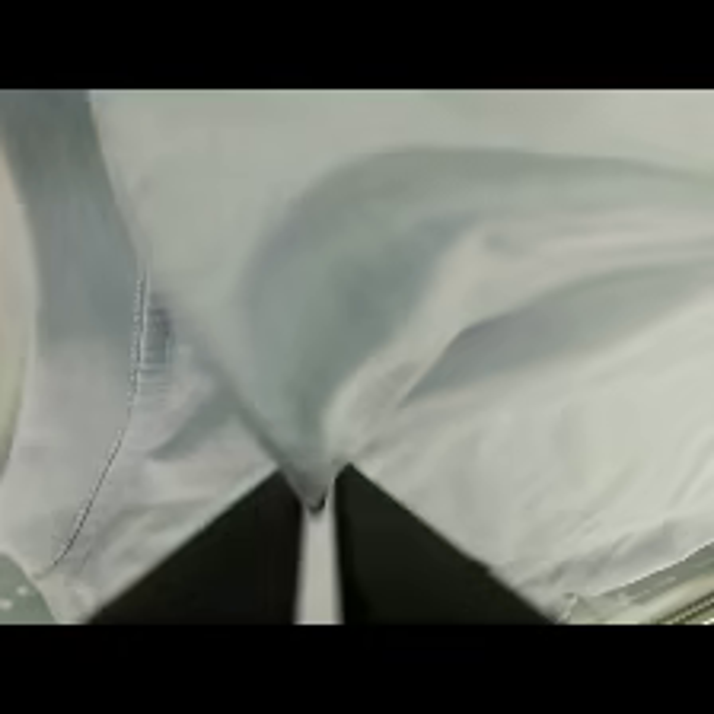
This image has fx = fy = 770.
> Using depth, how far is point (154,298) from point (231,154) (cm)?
Around 4 cm.
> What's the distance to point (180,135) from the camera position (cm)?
Depth: 15 cm.
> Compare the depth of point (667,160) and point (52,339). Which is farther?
Point (667,160).
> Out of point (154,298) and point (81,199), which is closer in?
Looks like point (81,199).
